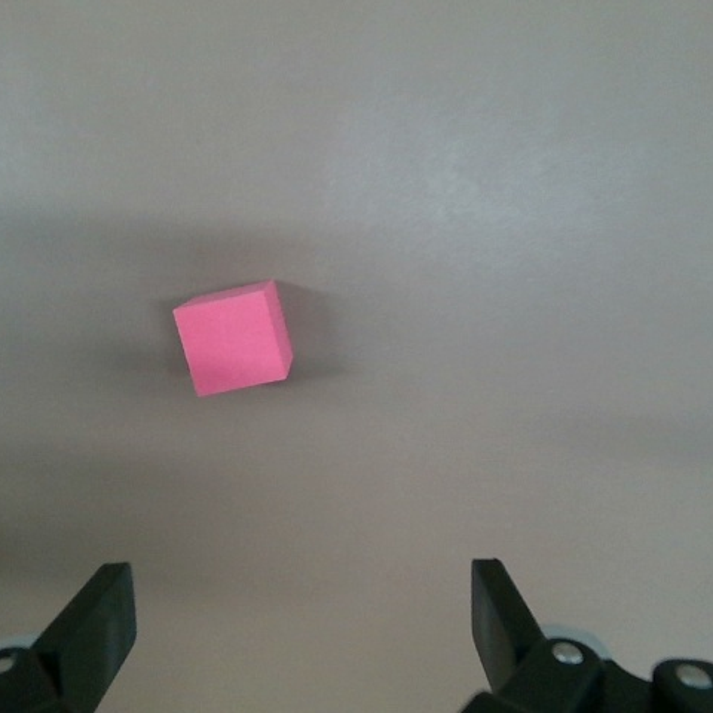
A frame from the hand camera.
TCP lateral offset to the pink block located at 235,337 = left: 53 millimeters
gripper approach offset of the pink block located at 235,337 = 199 millimeters
the pink block located at 235,337 vertical alignment error from the gripper axis, hand camera = up: 50 millimeters
